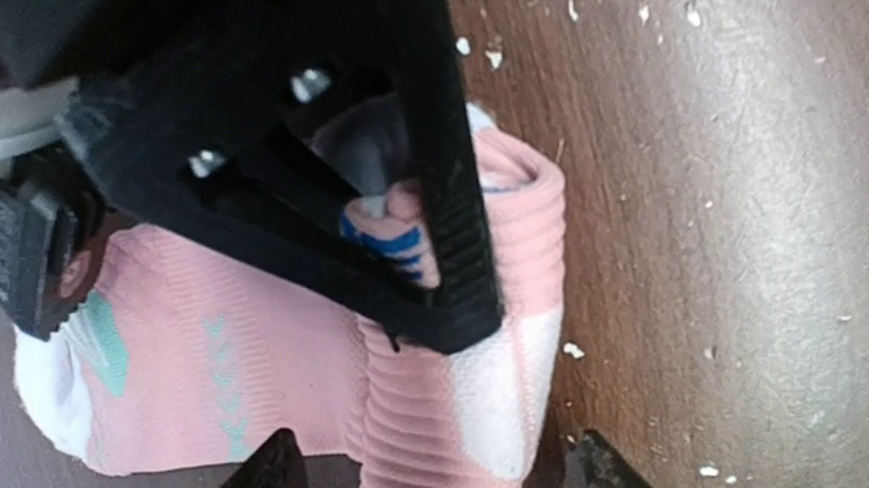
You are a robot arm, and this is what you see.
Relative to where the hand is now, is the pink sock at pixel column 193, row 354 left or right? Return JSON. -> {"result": "left"}
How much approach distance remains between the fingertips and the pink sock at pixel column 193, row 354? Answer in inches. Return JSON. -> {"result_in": 1.9}
